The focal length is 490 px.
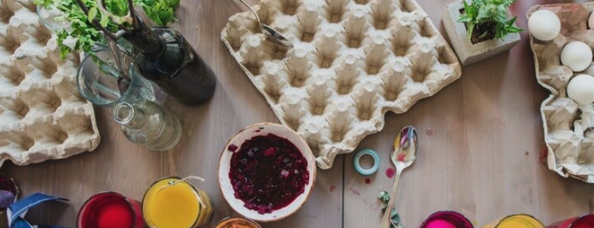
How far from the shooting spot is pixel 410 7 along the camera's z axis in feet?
3.50

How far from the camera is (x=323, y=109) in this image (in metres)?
1.08

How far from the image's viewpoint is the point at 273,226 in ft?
3.46

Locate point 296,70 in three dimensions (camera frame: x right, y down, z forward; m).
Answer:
(0.00, -0.09, 1.09)

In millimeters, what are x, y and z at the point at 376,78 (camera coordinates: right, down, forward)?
(173, -77, 1047)

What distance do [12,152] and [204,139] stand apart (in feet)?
1.29

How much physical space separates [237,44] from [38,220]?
57 cm

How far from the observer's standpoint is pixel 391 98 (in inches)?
42.1

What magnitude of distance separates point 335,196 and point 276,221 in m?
0.14

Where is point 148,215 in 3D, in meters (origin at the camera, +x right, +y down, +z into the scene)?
(-0.28, 0.20, 0.99)

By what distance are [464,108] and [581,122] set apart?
242 mm

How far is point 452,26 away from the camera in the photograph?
1.02 meters

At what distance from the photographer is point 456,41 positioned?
40.2 inches

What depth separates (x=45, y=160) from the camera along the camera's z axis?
1122mm

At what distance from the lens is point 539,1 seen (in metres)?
1.06

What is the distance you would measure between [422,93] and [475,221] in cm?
30

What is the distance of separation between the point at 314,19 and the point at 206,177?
0.42 metres

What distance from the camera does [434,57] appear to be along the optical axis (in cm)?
103
